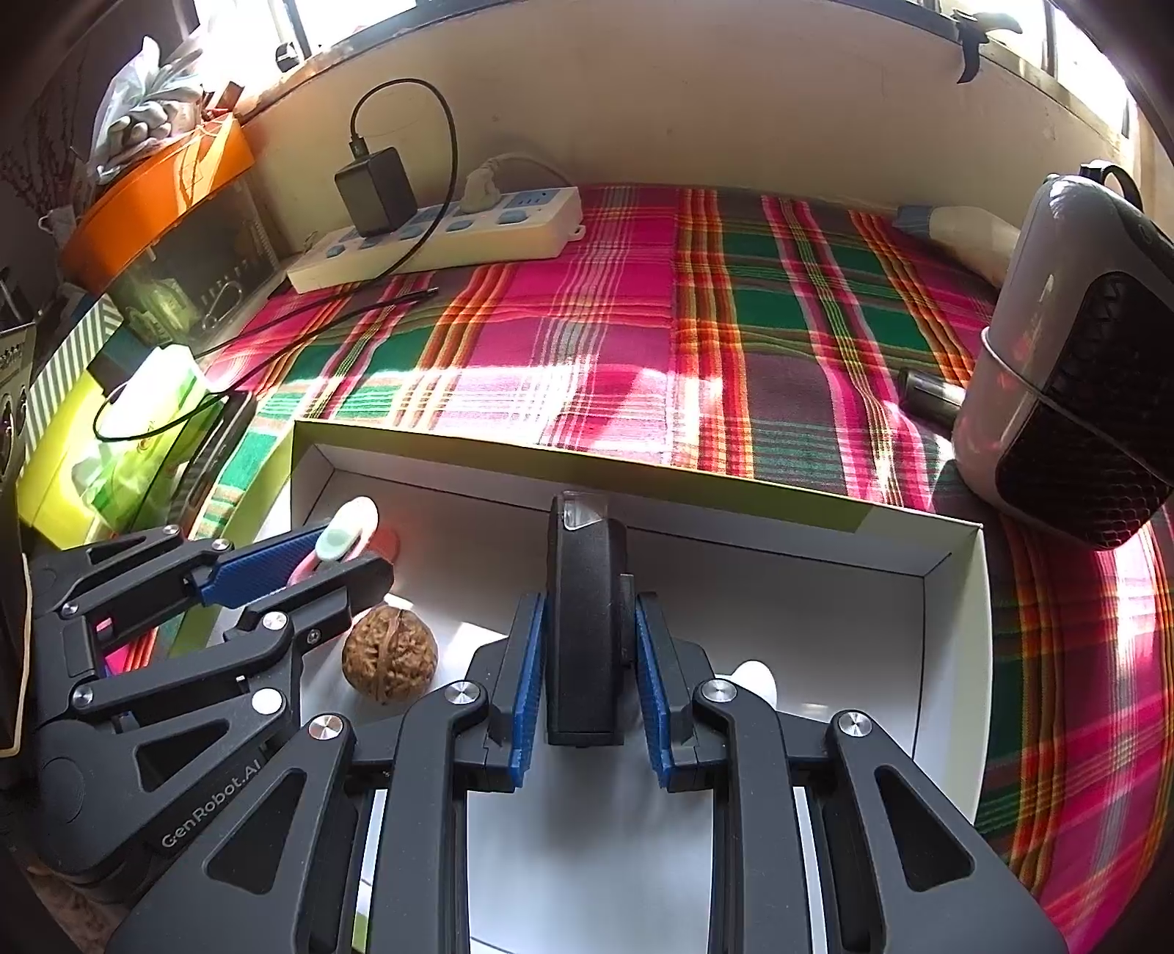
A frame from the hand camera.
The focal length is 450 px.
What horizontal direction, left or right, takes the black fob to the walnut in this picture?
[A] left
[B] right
[A] left

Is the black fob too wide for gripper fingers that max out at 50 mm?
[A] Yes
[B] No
[B] No

